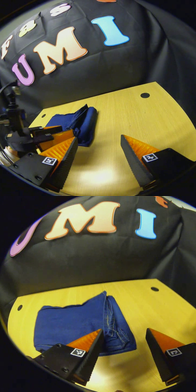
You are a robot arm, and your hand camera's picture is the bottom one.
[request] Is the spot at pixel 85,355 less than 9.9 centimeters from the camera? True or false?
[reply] true
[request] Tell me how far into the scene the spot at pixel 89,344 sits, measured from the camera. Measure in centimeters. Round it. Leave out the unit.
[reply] 9
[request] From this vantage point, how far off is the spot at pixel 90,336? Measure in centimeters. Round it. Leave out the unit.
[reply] 12
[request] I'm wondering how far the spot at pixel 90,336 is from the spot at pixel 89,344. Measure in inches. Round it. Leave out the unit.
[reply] 1
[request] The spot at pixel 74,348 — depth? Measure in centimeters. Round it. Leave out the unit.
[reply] 8
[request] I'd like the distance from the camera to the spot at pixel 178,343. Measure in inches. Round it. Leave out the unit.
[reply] 2
